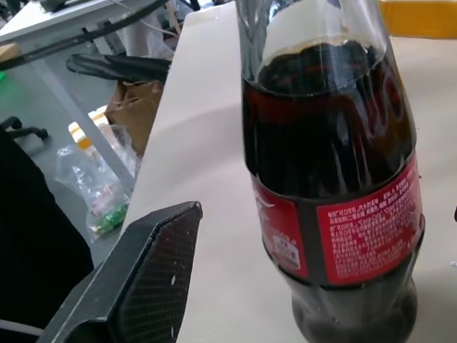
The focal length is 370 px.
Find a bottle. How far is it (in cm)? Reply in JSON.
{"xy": [330, 132], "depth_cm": 8.9}
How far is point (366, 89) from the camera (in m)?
0.087
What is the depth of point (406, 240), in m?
0.108
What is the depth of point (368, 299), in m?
0.118
